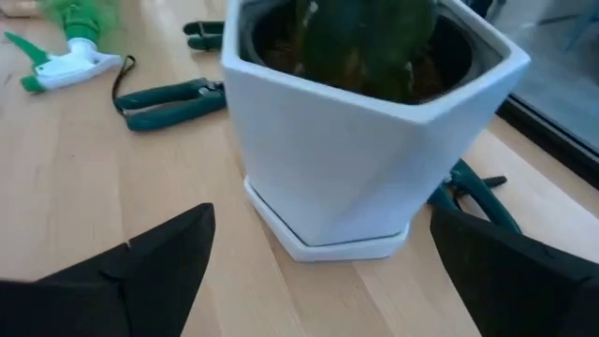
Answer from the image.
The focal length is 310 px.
From the wrist camera's view, which side of the dark green handle at <183, 92> faces away from the gripper: right or left?
left

From the camera's point of view, which way should the gripper move to get away from the dark green handle at <183, 92>, right or left?
right

Should the photographer's focus distance for the dark green handle at <183, 92> be set farther or nearer compared with that for the tall cactus at <360, 36>?
farther

